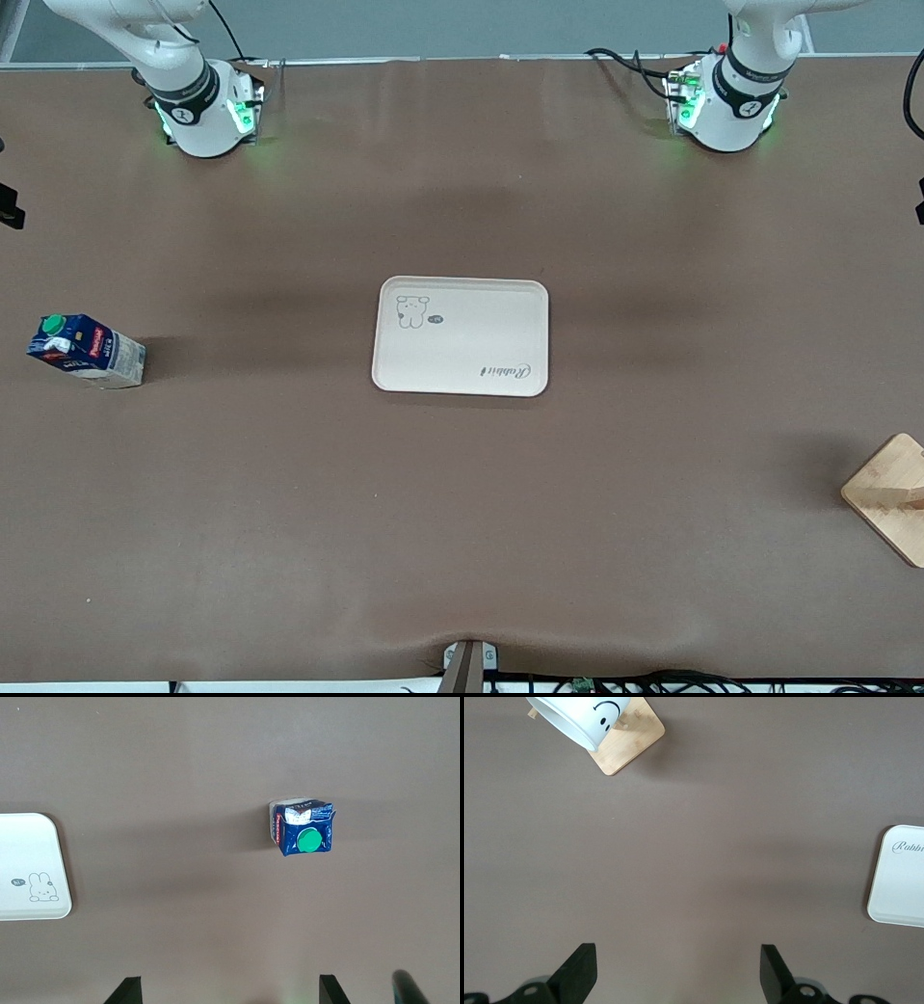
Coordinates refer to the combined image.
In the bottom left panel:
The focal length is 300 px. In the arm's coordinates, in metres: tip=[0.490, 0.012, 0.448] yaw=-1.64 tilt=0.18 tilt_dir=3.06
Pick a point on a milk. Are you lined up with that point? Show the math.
Milk: at (304, 828)
Where the gripper would land: (242, 833)
Offset right in the image ≈ 0.084 m
Offset up in the image ≈ 0.041 m
Image right, in the arm's axes = (cos(yaw), sin(yaw)) = (cos(-1.64), sin(-1.64)) = (-0.069, -0.998)
Image up, in the arm's axes = (-sin(yaw), cos(yaw)) = (0.998, -0.069)
Move = offset right × image right + offset up × image up = 0.084 × (-0.069, -0.998) + 0.041 × (0.998, -0.069) = (0.035, -0.087) m
Target = tip + move = (0.490, 0.012) + (0.035, -0.087) = (0.525, -0.075) m
Distance to move = √(0.035² + (-0.087)²) = 0.094 m
Lined up (within 0.02 m)? 0.094 ≥ 0.02, so no
